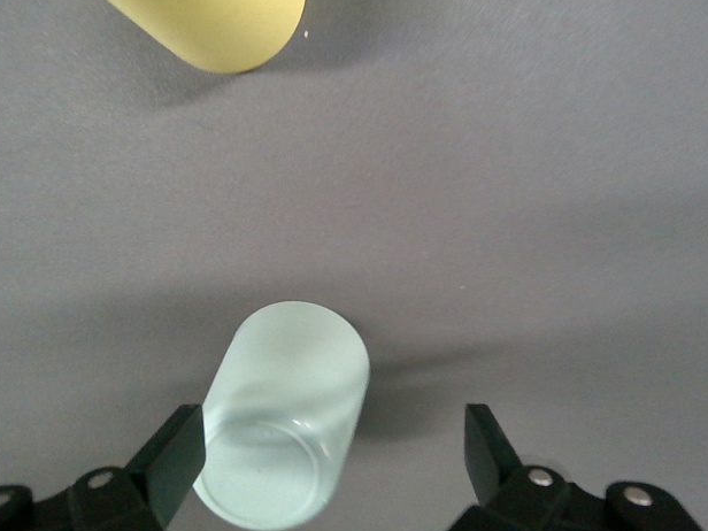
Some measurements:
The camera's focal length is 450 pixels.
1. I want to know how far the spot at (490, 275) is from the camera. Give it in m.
0.226 m
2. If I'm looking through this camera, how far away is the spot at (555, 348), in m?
0.235 m
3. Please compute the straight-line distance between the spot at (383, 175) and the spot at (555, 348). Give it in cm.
12.9 cm
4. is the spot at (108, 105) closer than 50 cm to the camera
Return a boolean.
true
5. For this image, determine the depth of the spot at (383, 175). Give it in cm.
21.6 cm
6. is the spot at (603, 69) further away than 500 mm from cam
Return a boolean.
false
